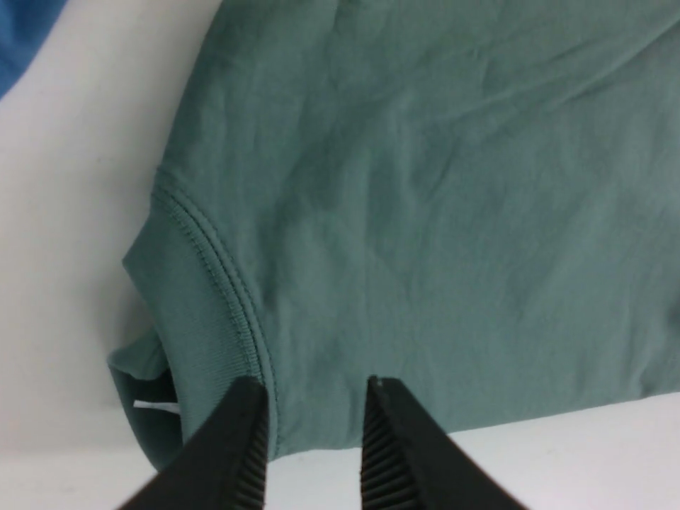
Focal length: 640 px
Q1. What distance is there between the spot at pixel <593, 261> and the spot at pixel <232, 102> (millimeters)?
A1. I get 156 mm.

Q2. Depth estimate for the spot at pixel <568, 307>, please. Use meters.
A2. 0.257 m or so.

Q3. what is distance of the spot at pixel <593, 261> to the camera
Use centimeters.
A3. It's about 26.2 cm away.

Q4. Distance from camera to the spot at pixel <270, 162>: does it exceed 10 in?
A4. no

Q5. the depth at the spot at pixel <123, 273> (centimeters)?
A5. Somewhere near 21.3 cm.

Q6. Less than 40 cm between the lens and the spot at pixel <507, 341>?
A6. yes

